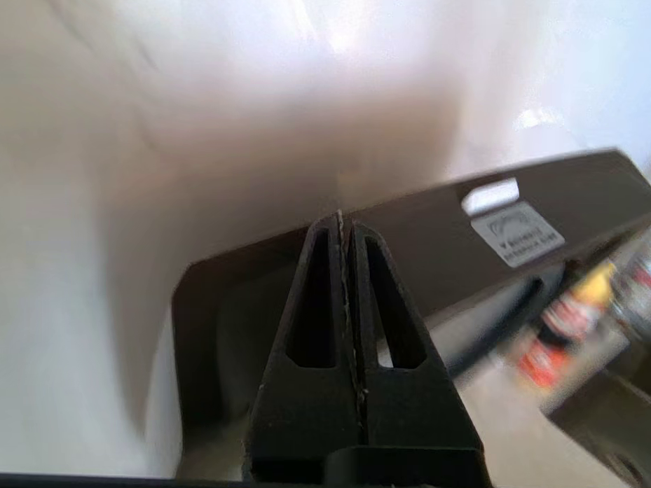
* **which nearer the point at 244,50 or the point at 597,405:** the point at 244,50
* **which nearer the point at 259,227 or the point at 58,39:** the point at 58,39
* **which nearer the point at 189,101 or the point at 624,360:** the point at 189,101
* **the point at 563,389 z distance from camera:** 29.7 in
